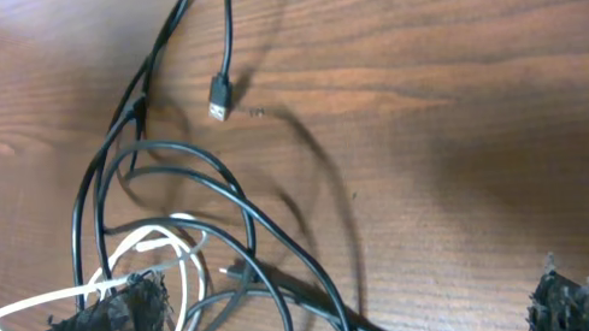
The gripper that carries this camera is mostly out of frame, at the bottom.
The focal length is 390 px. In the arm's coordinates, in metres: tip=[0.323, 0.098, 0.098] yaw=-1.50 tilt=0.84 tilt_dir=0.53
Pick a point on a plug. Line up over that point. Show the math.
Plug: at (219, 95)
Spot straight below the gripper: (439, 304)
Offset right in the image ~ -0.141 m
Offset up in the image ~ 0.137 m
Image right, in the arm's axes = (cos(yaw), sin(yaw)) = (cos(-1.50), sin(-1.50)) = (0.071, -0.997)
Image up, in the arm's axes = (-sin(yaw), cos(yaw)) = (0.997, 0.071)
Move = offset right * image right + offset up * image up = -0.141 * (0.071, -0.997) + 0.137 * (0.997, 0.071) = (0.127, 0.150) m
Target = tip + move = (0.323, 0.098) + (0.127, 0.150) = (0.450, 0.248) m
Length of the move = sqrt(0.127**2 + 0.150**2) = 0.197 m
Lined up already (within 0.02 m)? 0.197 >= 0.02, so no
